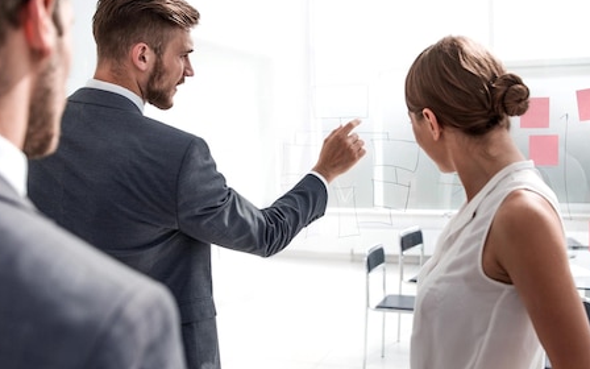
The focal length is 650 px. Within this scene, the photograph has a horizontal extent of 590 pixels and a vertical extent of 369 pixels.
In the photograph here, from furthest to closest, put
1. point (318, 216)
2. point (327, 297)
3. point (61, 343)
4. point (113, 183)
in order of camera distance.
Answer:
point (327, 297), point (318, 216), point (113, 183), point (61, 343)

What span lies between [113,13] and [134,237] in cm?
63

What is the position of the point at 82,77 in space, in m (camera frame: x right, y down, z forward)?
(-1.14, -0.57, 3.58)

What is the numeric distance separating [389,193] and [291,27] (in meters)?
1.31

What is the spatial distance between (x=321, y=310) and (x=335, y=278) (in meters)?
0.44

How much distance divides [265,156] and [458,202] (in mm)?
1366

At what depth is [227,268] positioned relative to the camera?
476 cm

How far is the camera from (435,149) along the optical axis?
1419 millimetres

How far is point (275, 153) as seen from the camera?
451 cm

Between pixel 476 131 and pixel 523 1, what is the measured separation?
359 cm

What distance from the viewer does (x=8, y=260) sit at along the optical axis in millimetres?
525

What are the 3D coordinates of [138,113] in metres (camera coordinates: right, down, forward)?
(-0.42, -0.19, 1.79)

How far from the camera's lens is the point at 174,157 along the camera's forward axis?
1.70 metres

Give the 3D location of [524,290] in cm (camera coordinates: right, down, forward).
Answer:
(39, 18, 107)

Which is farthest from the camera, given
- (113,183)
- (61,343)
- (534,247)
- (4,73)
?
(113,183)

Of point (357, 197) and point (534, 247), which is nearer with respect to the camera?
point (534, 247)

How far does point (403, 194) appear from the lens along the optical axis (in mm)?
4114

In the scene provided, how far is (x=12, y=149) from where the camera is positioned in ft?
2.05

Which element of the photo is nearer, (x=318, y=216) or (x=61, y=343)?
(x=61, y=343)

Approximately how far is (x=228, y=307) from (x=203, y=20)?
6.88 ft

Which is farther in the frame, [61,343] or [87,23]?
[87,23]

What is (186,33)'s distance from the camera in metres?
1.96

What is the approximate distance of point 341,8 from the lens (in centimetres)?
434
